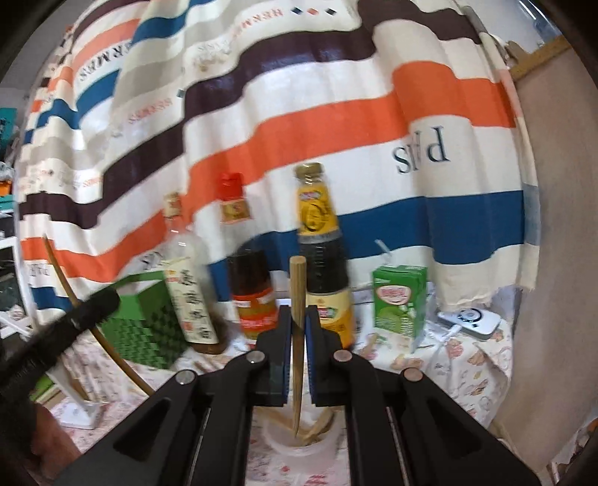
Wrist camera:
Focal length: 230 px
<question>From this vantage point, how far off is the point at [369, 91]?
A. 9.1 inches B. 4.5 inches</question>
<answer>A</answer>
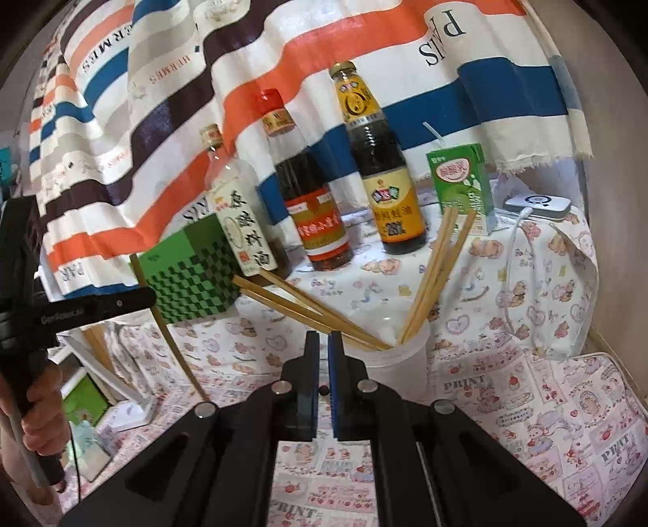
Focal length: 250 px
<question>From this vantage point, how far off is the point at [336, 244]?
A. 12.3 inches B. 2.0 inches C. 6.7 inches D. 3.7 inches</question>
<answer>A</answer>
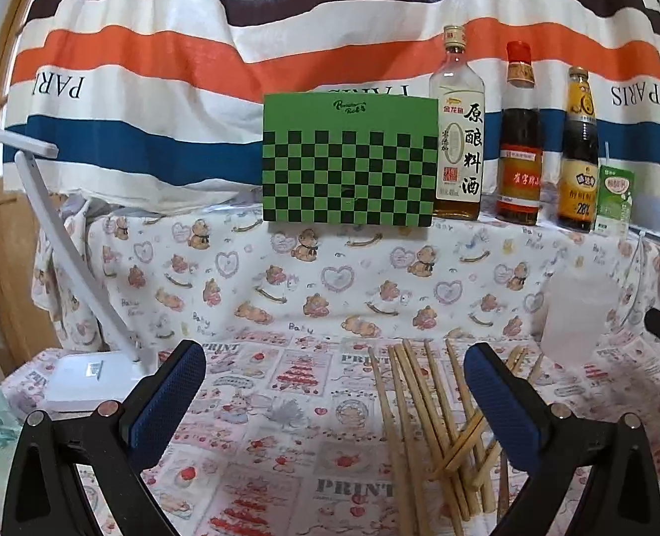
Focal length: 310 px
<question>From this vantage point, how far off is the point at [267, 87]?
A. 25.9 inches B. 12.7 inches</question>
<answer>B</answer>
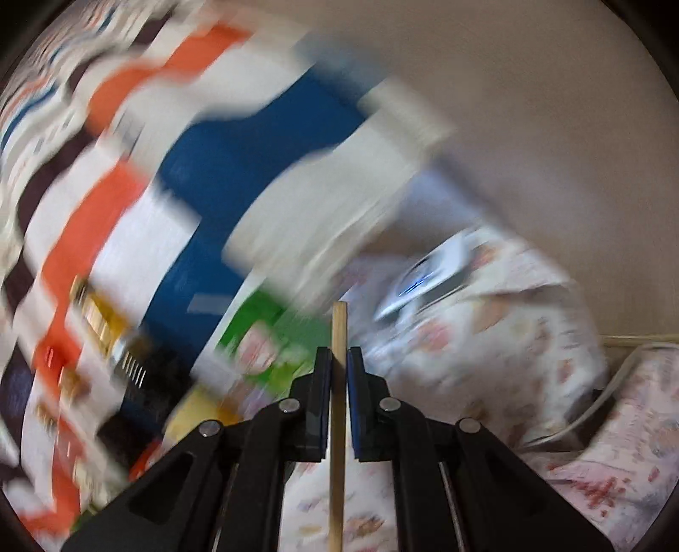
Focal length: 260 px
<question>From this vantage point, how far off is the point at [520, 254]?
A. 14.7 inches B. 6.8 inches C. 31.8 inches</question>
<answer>B</answer>
